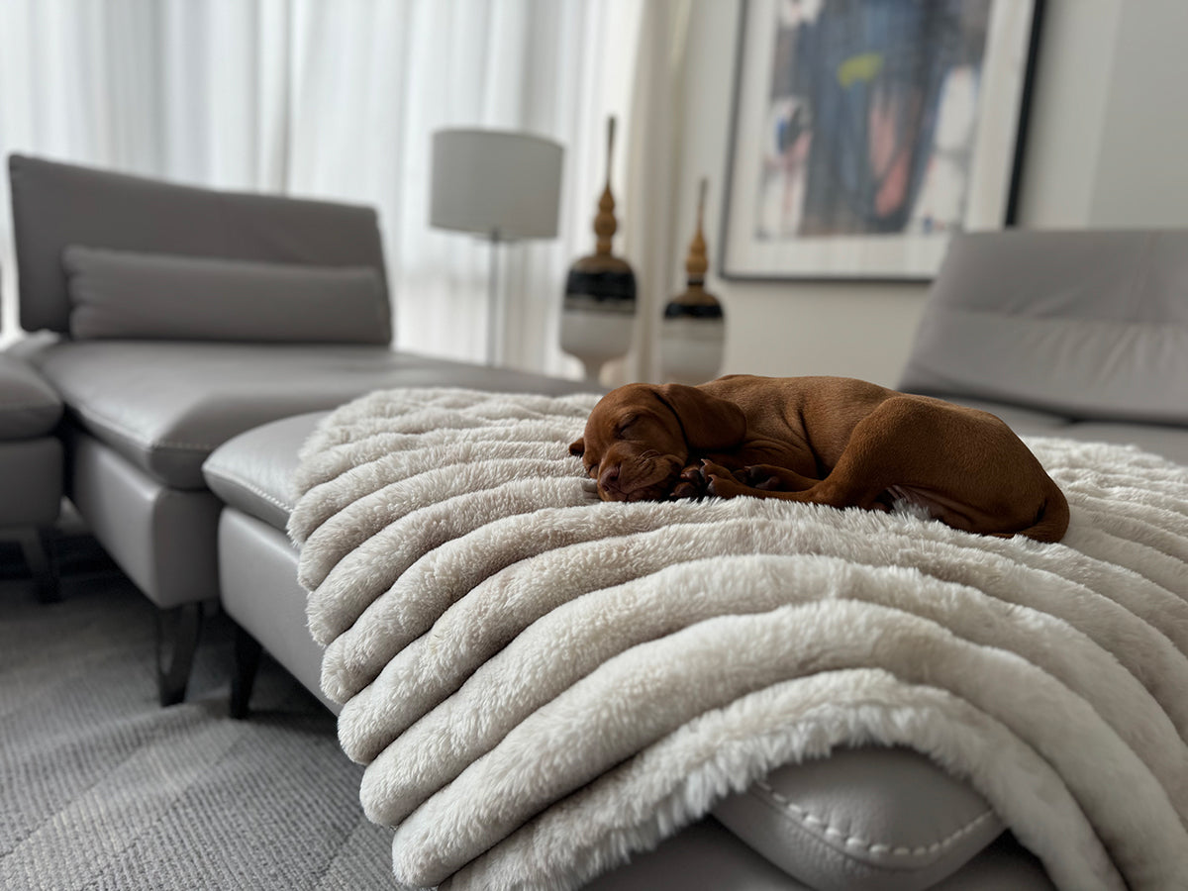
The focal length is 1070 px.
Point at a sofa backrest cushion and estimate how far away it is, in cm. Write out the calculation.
Position in the image: (168, 230)
Edge pixels: (16, 226), (379, 237)
Size in pixels = sqrt((379 - 16)^2 + (237 - 226)^2) = 363 px
Physical size: about 81.2 cm
Depth = focal length * physical size / size in pixels = 1070 * 81.2 / 363 = 239.3 cm
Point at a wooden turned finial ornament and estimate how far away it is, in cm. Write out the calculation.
Position in the image: (599, 289)
Edge pixels: (592, 379), (613, 118)
Size in pixels = sqrt((613 - 592)^2 + (379 - 118)^2) = 262 px
Physical size: about 74.2 cm
Depth = focal length * physical size / size in pixels = 1070 * 74.2 / 262 = 303.0 cm
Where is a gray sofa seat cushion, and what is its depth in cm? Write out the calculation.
Position in the image: (231, 392)
Edge pixels: (69, 402), (587, 387)
Size in pixels = sqrt((587 - 69)^2 + (402 - 387)^2) = 518 px
Physical size: about 85.4 cm
Depth = focal length * physical size / size in pixels = 1070 * 85.4 / 518 = 176.4 cm
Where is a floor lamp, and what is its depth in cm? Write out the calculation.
Position in the image: (495, 196)
Edge pixels: (491, 130), (493, 362)
Size in pixels = sqrt((493 - 491)^2 + (362 - 130)^2) = 232 px
Physical size: about 62.8 cm
Depth = focal length * physical size / size in pixels = 1070 * 62.8 / 232 = 289.6 cm
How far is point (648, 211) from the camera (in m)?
3.720
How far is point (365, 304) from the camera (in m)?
2.555
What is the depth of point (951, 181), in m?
2.837
